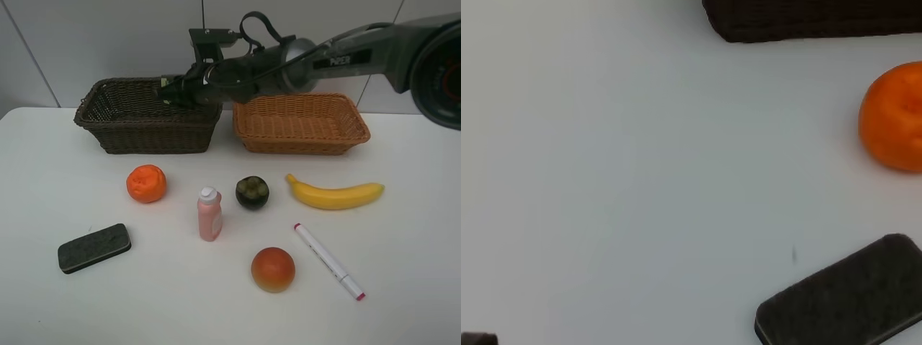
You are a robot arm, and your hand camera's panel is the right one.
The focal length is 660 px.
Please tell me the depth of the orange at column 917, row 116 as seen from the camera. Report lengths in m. ~0.418 m
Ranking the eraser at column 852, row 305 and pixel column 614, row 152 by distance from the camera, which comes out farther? pixel column 614, row 152
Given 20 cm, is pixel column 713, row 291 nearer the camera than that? no
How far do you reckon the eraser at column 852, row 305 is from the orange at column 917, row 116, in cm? ~13.1 cm
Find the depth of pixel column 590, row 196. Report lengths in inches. ~17.4 in
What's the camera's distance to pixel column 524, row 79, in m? ~0.505 m
